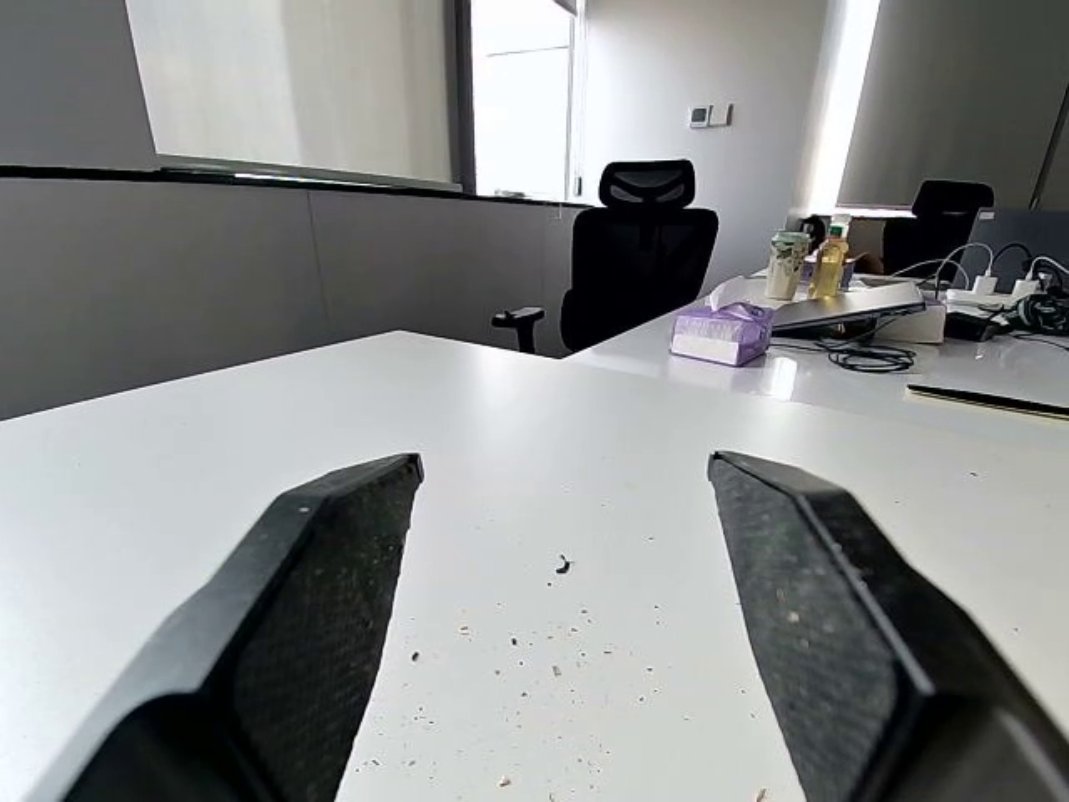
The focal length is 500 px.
estimated width of the tissue box at [729, 335] (m)	0.071
the tissue box at [729, 335] len (m)	0.129
the tissue box at [729, 335] depth (m)	0.637
